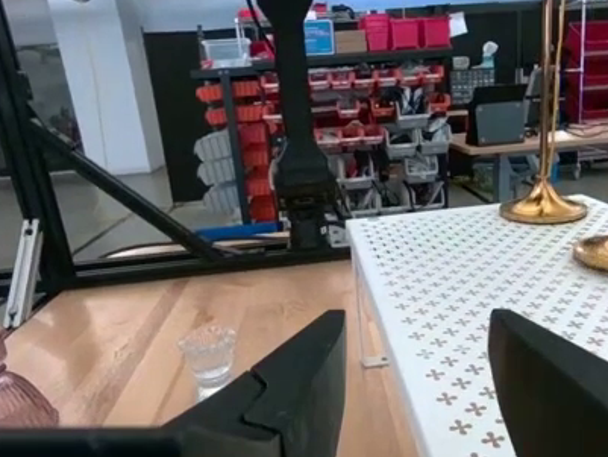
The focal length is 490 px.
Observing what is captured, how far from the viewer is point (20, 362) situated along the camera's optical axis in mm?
546

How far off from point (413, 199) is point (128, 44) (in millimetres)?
3596

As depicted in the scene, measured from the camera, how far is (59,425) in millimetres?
424

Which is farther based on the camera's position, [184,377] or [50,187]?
[50,187]

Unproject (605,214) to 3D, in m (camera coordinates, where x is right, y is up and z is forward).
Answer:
(0.226, 0.011, 0.342)

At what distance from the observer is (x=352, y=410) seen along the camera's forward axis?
384 mm

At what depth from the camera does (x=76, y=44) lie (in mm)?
4740

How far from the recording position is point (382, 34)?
2.14 meters

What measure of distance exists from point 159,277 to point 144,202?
0.355 feet

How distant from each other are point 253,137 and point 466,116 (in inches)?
42.26

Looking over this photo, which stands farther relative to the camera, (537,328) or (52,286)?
(52,286)

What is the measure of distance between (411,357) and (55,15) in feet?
17.58

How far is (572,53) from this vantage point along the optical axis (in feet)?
13.98

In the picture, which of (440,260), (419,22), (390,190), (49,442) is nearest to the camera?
(49,442)

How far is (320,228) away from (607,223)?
45.4cm

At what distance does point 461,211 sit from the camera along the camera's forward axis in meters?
0.40

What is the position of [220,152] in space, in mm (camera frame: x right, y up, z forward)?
(-432, 402, 2702)

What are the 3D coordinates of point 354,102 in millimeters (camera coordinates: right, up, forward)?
(237, 580, 2268)

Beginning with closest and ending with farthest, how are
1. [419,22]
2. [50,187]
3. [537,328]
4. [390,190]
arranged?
[537,328], [50,187], [419,22], [390,190]

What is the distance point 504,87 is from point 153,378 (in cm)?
211.3

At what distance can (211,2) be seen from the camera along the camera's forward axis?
478.0 cm

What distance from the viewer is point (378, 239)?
360mm

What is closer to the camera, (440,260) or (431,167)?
(440,260)
